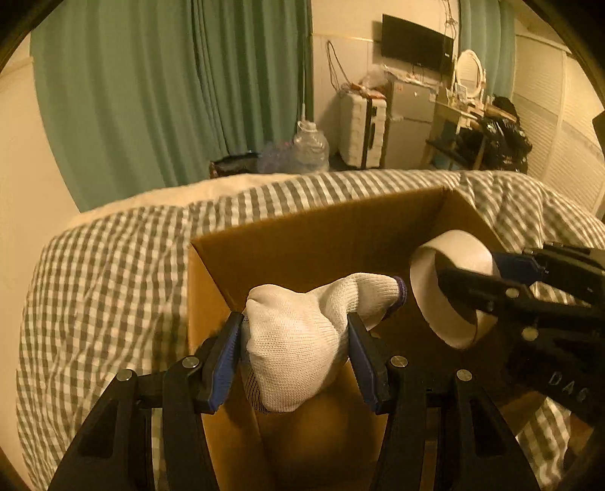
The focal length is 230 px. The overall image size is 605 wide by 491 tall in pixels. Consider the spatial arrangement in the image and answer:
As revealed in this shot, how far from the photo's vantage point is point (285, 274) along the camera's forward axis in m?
0.20

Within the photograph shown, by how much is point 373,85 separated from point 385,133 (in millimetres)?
454

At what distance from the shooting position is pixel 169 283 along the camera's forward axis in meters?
0.25

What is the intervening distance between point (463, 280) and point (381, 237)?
0.10 meters

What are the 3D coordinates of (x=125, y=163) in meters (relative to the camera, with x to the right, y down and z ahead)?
(-0.718, -0.408, 0.746)

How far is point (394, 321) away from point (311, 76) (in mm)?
2059

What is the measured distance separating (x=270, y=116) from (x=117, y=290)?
2.03m

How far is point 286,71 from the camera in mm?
1507

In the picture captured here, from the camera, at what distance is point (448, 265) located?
11.7 centimetres

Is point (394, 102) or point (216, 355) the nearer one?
point (216, 355)

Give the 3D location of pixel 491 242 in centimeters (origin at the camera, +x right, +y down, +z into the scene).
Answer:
(16.0, -1.3, 13.7)

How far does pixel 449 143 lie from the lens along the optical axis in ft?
4.26

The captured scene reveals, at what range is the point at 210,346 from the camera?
88 millimetres

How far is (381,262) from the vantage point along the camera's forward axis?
0.746 ft

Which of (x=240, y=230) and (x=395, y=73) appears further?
(x=395, y=73)

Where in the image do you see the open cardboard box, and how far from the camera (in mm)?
[302,242], 172 mm

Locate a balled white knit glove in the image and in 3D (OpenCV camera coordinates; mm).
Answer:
[298, 332], at (2, 31, 94)

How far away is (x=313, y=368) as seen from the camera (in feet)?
0.30

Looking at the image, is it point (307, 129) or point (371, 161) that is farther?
point (371, 161)
